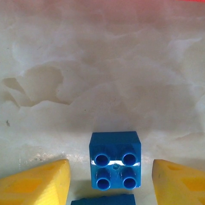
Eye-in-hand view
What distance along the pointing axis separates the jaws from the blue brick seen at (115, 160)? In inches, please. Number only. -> 0.3
